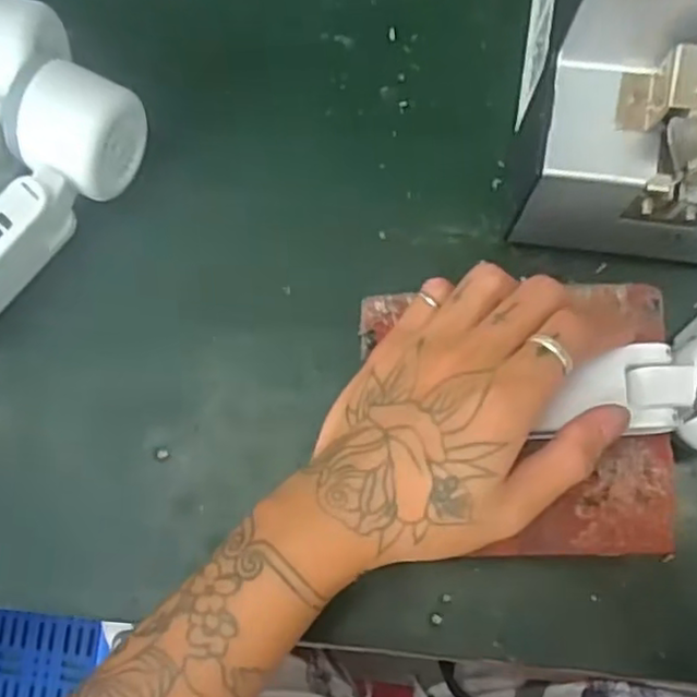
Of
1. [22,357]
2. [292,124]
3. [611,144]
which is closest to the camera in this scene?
[611,144]

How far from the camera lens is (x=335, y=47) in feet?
1.46

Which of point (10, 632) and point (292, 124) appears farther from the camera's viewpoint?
point (10, 632)

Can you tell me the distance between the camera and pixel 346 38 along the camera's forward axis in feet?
1.46

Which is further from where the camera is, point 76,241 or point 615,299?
point 76,241

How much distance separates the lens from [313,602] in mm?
296

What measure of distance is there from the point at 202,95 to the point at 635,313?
26.6 centimetres

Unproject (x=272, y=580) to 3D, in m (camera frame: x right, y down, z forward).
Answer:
(-0.032, 0.099, 0.289)

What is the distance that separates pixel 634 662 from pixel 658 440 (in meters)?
0.12

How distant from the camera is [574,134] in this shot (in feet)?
1.12

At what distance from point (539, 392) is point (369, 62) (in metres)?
0.24

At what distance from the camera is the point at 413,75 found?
1.448ft

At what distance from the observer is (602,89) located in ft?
1.14

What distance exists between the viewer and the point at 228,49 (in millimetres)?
444

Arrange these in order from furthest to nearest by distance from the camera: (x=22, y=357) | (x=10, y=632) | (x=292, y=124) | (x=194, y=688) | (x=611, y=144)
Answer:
(x=10, y=632) > (x=292, y=124) > (x=22, y=357) > (x=611, y=144) > (x=194, y=688)

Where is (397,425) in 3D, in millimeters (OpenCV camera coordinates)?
(20, 34, 299)

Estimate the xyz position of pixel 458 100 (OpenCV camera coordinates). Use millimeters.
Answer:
(60, -133, 438)

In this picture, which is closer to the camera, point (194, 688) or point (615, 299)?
point (194, 688)

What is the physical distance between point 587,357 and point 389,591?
0.518ft

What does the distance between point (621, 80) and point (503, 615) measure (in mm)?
256

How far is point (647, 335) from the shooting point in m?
0.36

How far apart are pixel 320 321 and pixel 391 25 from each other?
0.17 metres

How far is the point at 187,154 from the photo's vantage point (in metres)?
0.43
